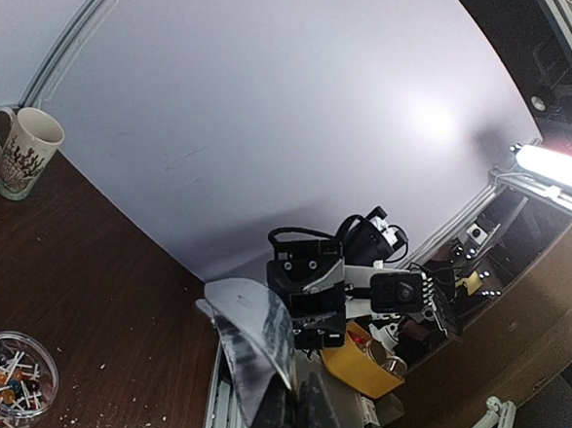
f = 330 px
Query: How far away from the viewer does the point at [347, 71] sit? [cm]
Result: Roughly 66.8 cm.
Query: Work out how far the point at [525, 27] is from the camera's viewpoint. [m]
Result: I'd estimate 1.819 m.
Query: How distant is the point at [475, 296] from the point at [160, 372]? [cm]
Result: Approximately 391.3 cm.
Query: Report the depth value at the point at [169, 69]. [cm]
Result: Close to 65.1 cm.
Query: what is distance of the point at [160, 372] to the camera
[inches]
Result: 18.0 in, roughly.
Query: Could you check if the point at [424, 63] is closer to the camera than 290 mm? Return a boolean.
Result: False
